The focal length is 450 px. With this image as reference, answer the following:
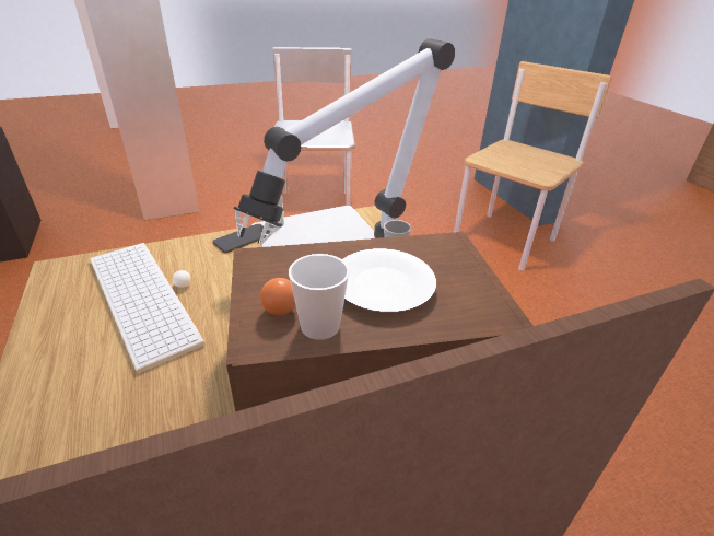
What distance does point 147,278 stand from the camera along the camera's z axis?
1028 mm

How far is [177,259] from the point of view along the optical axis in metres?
1.122

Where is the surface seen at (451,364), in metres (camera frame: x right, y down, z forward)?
(0.088, 0.090, 0.423)

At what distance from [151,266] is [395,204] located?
0.620 metres

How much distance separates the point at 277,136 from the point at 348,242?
275 mm

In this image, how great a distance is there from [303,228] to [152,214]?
63.05 inches

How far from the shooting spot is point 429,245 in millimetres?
856

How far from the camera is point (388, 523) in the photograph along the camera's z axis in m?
0.560

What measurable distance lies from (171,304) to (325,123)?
51.2cm

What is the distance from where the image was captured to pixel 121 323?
0.910 metres

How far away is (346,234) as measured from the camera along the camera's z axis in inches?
48.95

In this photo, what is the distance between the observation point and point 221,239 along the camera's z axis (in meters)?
1.191

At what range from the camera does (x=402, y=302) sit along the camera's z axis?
2.304ft

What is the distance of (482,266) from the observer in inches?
31.66

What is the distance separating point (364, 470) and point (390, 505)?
10.4 cm

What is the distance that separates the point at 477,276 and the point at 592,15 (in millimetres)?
1884

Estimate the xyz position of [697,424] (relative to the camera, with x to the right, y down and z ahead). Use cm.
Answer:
(113.4, 52.1, 152.5)

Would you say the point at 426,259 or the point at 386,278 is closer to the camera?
the point at 386,278

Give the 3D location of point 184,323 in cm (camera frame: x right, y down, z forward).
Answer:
(-35.4, 11.3, 91.2)
